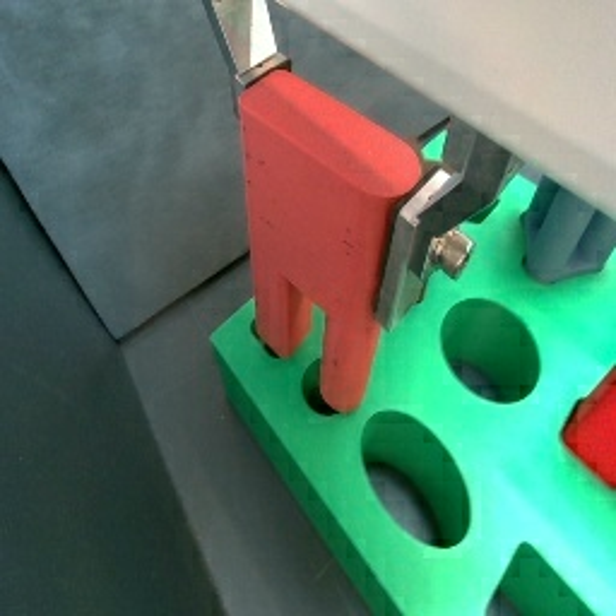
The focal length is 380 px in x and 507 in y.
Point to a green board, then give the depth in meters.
(289, 446), 0.184 m
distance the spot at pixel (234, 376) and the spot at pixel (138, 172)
0.146 m
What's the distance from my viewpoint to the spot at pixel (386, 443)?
0.212 m
